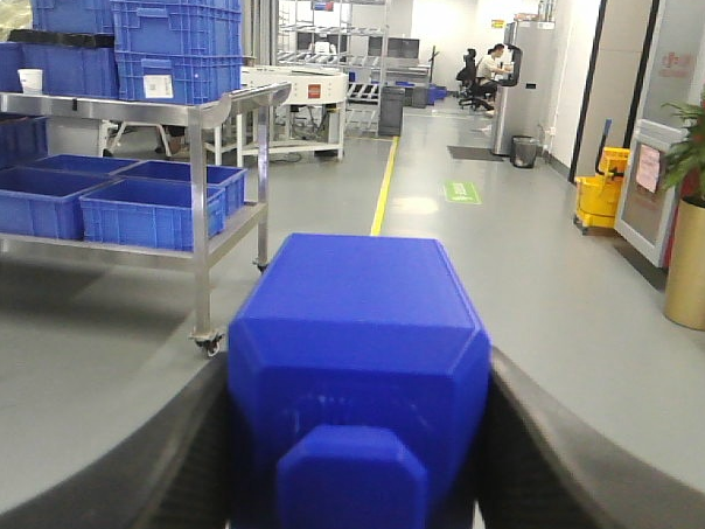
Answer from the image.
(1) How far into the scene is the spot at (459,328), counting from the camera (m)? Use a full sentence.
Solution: The spot at (459,328) appears at a camera distance of 0.095 meters.
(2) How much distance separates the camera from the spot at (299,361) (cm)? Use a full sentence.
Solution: The distance from the camera to the spot at (299,361) is 9.0 centimeters.
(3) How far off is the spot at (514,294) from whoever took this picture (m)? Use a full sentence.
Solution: From the lens, the spot at (514,294) is about 2.800 meters away.
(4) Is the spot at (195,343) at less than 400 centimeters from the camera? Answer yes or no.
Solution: Yes
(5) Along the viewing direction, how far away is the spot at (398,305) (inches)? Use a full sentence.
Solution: From the viewpoint of this photo, the spot at (398,305) is 4.0 inches away.
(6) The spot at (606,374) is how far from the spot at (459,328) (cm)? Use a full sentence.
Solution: The distance from the spot at (459,328) to the spot at (606,374) is 230.8 centimeters.
